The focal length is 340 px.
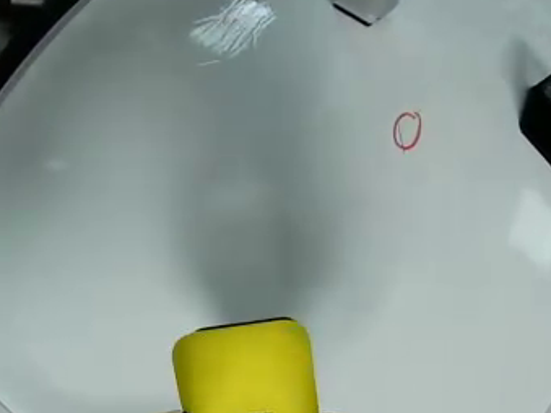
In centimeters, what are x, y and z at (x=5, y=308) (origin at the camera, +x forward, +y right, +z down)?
(18.7, -19.9, 6.5)

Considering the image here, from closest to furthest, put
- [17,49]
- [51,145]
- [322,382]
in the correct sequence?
[322,382] → [51,145] → [17,49]

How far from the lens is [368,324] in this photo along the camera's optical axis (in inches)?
8.01

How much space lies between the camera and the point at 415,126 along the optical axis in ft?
0.780

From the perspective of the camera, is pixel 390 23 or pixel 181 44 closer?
pixel 181 44

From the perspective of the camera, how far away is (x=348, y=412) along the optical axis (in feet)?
0.623

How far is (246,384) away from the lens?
97 mm

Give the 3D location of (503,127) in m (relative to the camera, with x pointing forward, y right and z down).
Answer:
(0.248, 0.198, -0.078)

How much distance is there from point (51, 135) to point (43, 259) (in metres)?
0.094

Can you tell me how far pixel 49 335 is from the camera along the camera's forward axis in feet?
0.609

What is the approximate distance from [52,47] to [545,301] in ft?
1.568

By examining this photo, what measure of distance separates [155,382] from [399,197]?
0.663 feet

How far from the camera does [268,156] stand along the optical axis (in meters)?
0.223

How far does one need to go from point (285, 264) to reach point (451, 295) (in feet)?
0.393

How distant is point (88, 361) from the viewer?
184 mm

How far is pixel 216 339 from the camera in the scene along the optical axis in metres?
0.102

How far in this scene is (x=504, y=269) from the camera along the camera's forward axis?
220mm

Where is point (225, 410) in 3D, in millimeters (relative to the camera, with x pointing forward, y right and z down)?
(94, -16, 64)

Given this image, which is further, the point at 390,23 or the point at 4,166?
the point at 390,23

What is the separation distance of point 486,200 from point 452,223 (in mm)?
41

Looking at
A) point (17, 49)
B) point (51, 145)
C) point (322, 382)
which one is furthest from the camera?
point (17, 49)

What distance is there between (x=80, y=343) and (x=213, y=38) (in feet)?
0.795
